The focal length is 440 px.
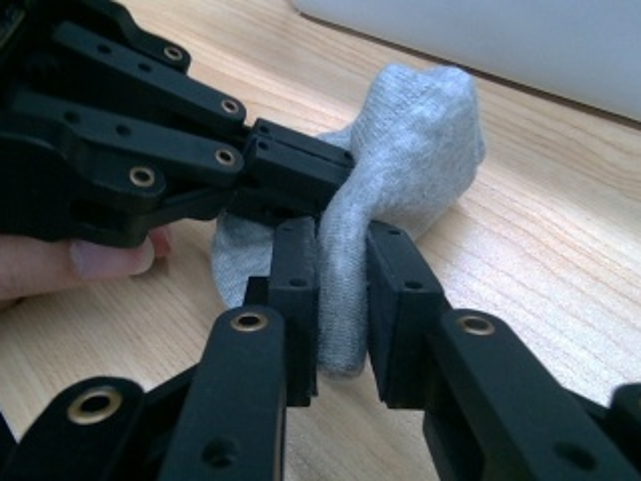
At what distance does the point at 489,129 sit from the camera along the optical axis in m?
0.168

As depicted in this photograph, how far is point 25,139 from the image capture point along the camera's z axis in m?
0.074

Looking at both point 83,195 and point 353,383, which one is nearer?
point 83,195

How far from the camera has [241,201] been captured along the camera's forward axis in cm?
11.4

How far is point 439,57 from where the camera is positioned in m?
0.190

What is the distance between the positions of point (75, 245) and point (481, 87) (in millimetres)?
162

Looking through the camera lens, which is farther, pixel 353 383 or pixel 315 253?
pixel 353 383

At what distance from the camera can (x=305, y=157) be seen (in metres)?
0.116

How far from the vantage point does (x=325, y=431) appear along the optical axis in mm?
115

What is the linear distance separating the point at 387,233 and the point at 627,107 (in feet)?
0.394

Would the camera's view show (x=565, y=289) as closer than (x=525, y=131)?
Yes

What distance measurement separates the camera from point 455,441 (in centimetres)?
6.4

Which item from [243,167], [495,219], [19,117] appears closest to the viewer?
[19,117]

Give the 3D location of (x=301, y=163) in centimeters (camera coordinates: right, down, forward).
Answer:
(-0.5, -2.0, 11.4)

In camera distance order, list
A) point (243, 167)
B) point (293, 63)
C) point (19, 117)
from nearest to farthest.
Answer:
point (19, 117) < point (243, 167) < point (293, 63)

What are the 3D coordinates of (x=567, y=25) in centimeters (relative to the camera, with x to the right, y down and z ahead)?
(8.1, -7.1, 14.5)

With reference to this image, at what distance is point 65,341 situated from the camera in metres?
0.139

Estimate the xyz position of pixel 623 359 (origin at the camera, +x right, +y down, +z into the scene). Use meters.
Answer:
(0.079, 0.031, 0.117)

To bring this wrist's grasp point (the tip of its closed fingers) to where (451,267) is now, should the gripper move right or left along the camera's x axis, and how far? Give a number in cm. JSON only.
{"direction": "right", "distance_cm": 3.7}

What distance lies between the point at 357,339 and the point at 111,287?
4.08 inches

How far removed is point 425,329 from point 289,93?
0.151m

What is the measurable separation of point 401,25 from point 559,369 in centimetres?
14.9

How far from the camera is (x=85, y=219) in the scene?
0.292 feet

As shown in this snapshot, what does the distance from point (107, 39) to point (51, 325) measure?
9.5cm

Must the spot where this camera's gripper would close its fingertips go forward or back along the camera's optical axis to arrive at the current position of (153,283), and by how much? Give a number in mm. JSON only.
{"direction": "forward", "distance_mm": 35}

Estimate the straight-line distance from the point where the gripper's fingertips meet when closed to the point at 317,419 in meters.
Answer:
0.042

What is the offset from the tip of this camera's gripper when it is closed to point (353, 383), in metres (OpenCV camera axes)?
(0.005, 0.033, 0.009)
